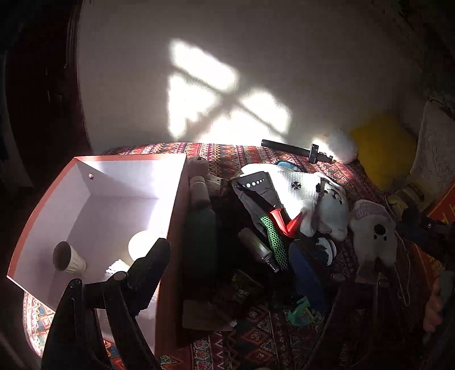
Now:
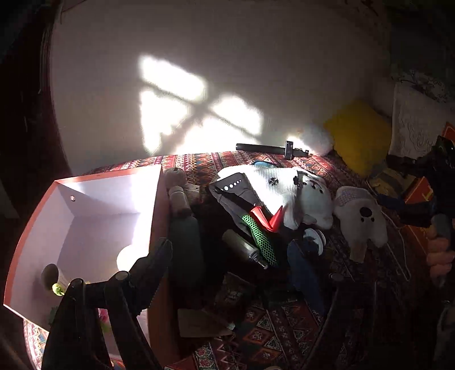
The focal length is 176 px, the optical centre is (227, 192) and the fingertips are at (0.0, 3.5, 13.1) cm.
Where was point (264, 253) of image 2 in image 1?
[276, 257]
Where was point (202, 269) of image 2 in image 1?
[213, 265]
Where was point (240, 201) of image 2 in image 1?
[261, 201]
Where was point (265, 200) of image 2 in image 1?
[285, 203]
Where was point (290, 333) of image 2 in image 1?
[286, 338]
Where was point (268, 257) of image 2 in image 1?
[280, 260]
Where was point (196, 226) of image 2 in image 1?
[213, 219]
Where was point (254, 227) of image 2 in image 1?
[272, 229]
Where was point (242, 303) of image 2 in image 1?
[247, 302]
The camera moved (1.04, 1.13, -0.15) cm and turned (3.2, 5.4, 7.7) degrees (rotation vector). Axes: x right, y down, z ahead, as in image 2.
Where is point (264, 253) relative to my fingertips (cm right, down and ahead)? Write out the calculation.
In image 1: (276, 257)
Lens distortion: small
Without the rotation = (276, 257) rotated by (-3.2, -5.4, -7.7) degrees = (268, 261)
Disparity in y = 261 − 253 = 8 px, too small to triangulate
Depth by eye ≈ 26.5 cm
Right of the camera ≈ 5.8 cm
Down from the camera ≈ 9.8 cm
From the fingertips = (right, down, depth) − fingertips = (5.8, 9.8, 26.5) − (0.0, 3.5, 13.1) = (5.8, 6.3, 13.4) cm
Would the fingertips close on that exact spot? no
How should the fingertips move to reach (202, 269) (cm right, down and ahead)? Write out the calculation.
In image 1: (213, 265)
Lens distortion: too large to triangulate
Depth by eye ≈ 25.0 cm
Right of the camera ≈ -3.9 cm
Down from the camera ≈ 11.9 cm
From the fingertips = (right, down, depth) − fingertips = (-3.9, 11.9, 25.0) − (0.0, 3.5, 13.1) = (-3.9, 8.4, 11.9) cm
Would the fingertips close on that exact spot? no
